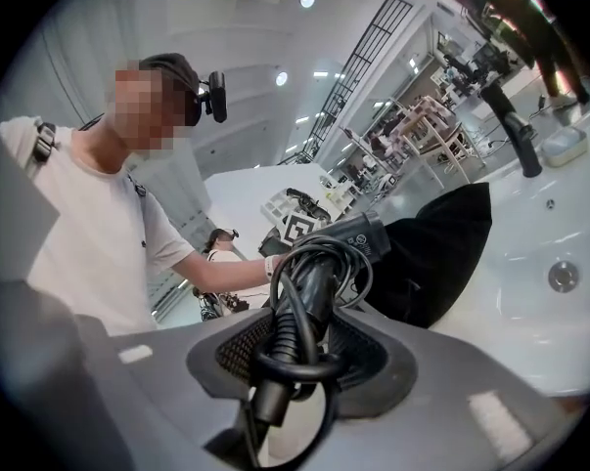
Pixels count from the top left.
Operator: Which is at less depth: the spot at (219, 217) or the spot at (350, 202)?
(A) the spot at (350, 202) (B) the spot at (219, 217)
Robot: B
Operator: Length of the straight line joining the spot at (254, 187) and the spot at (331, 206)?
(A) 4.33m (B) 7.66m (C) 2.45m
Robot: C
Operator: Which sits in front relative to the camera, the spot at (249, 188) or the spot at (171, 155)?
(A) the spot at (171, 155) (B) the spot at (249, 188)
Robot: A
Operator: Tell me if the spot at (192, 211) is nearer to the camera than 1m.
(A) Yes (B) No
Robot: B
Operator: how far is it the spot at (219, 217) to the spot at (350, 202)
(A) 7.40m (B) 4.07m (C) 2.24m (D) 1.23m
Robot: B
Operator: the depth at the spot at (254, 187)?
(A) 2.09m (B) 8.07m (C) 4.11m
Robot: C
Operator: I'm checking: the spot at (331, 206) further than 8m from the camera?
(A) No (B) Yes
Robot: A
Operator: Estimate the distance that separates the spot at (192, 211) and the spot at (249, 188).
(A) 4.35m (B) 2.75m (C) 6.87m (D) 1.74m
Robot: D
